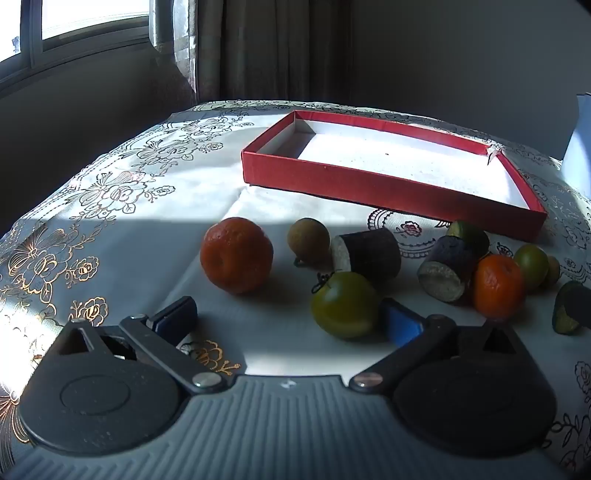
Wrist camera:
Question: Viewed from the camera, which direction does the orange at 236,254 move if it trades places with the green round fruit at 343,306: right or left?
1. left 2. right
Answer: 2.

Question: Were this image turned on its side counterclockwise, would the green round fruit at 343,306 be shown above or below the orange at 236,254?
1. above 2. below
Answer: 1.

